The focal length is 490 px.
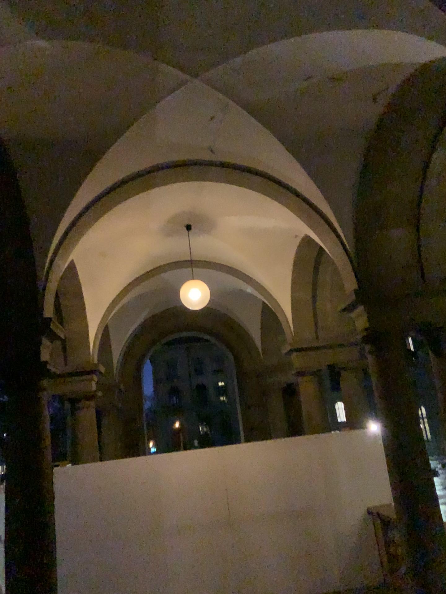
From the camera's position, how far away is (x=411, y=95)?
13.5 feet

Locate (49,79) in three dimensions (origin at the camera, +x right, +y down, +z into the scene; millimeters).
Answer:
(-1273, -1558, 3637)

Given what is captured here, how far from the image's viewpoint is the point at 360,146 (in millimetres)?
4762

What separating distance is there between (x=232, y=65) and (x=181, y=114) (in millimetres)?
739

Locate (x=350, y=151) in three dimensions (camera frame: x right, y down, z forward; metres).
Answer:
(1.26, -1.37, 4.85)

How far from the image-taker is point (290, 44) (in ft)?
12.2

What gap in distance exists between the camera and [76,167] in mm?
4688

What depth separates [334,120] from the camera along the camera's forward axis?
452 centimetres

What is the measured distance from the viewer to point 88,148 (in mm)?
4602

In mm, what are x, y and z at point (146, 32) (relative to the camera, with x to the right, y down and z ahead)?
(-532, -1819, 3484)

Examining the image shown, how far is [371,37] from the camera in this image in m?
3.46

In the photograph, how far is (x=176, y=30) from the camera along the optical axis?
11.7 ft

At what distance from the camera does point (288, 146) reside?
4.99 metres

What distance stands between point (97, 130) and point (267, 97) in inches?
60.2
